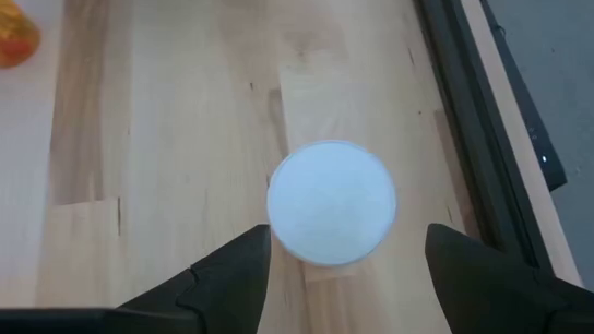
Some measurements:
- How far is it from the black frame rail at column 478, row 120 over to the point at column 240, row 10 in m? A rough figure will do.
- About 0.16 m
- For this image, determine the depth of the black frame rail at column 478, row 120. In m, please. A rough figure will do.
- About 0.19 m
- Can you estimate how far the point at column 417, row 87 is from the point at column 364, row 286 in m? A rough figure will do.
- About 0.12 m
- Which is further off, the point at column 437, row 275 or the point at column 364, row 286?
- The point at column 364, row 286
